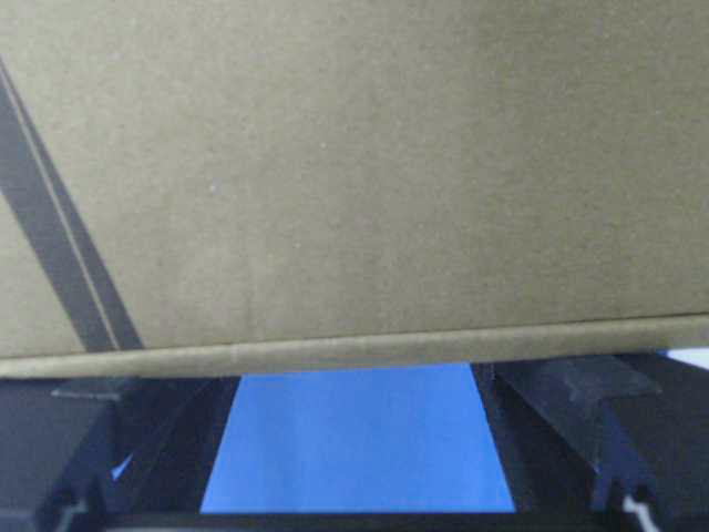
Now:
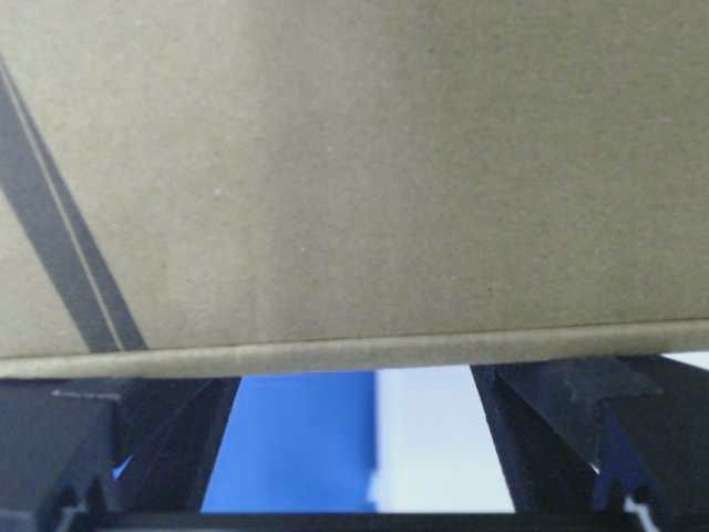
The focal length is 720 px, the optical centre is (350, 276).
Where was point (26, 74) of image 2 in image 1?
moved
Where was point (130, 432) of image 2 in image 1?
on the gripper
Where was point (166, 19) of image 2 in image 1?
moved
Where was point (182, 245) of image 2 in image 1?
moved
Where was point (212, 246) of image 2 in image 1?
moved
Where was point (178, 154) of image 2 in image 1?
moved
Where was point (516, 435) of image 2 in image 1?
on the gripper
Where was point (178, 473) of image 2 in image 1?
on the gripper
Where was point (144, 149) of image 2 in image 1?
moved
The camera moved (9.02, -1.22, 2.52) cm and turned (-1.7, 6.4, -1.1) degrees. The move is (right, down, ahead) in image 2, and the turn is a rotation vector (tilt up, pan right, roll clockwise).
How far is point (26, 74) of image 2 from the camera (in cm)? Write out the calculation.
Match in image 1: it moved, so can't triangulate
Depth ~ 8.4 cm
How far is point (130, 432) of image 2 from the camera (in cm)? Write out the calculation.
Match in image 1: it moves with the camera, so can't triangulate
Depth ~ 9.7 cm
